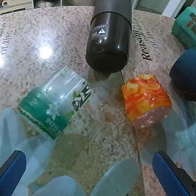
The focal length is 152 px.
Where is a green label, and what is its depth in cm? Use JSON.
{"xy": [55, 102], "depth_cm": 15.8}
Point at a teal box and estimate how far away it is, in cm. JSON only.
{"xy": [193, 30], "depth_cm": 25.8}
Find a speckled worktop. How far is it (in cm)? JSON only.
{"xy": [36, 44], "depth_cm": 25.7}
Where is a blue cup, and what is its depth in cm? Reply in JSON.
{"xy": [192, 73], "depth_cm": 20.4}
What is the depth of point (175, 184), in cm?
7.2
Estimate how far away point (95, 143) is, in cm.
21.1
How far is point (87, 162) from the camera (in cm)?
20.0
